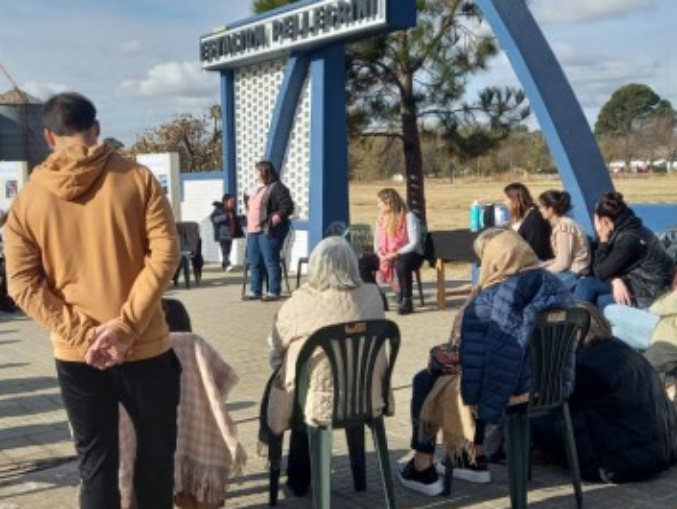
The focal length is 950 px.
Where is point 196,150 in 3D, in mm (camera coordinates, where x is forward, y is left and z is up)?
(32809, 4943, 3600)

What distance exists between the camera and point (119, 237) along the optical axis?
3.30 metres

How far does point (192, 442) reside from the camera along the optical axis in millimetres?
4128

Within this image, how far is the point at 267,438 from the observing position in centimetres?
448

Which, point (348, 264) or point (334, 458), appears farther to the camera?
point (334, 458)

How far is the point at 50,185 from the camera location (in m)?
3.27

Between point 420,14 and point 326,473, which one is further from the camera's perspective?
point 420,14

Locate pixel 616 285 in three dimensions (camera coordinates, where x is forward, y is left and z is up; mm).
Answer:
(7084, -2014, -225)

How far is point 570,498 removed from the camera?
475 cm

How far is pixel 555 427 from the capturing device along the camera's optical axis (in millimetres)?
5110

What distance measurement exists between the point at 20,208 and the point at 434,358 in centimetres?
228

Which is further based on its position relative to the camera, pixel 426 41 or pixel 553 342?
pixel 426 41

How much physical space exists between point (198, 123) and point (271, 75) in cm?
1755

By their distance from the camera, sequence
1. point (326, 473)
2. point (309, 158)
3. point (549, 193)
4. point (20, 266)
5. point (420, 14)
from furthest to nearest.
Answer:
point (420, 14) → point (309, 158) → point (549, 193) → point (326, 473) → point (20, 266)

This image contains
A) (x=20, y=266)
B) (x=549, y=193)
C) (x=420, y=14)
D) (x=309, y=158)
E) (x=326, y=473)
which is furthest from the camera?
(x=420, y=14)

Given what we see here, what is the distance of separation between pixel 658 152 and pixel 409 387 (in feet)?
258

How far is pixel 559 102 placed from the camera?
10.2 metres

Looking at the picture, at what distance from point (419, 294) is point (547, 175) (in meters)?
61.8

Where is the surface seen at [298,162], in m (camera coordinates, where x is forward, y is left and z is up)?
(15.19, 0.65, 1.47)

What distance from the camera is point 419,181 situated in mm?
21293

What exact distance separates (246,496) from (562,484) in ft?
5.33

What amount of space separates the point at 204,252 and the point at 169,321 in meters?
14.3

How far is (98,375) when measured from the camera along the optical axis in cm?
333
